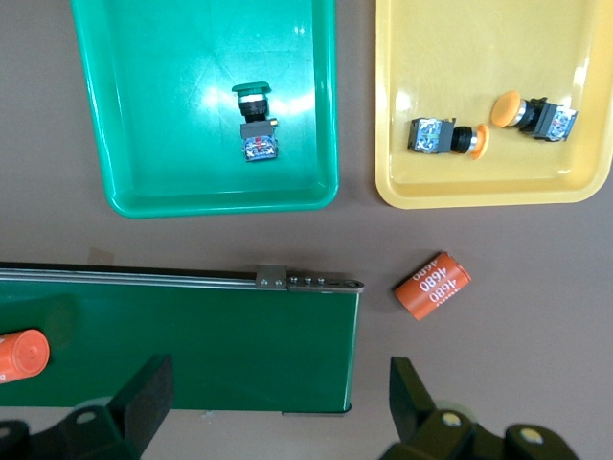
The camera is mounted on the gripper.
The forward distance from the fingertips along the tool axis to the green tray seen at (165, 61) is 251 mm.
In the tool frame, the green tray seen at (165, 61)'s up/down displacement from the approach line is 211 mm up.
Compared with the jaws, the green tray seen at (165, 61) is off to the left.
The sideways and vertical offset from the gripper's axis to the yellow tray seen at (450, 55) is 166 mm to the right and 222 mm up.
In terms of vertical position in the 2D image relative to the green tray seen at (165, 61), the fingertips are further down.
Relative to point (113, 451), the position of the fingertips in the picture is higher.
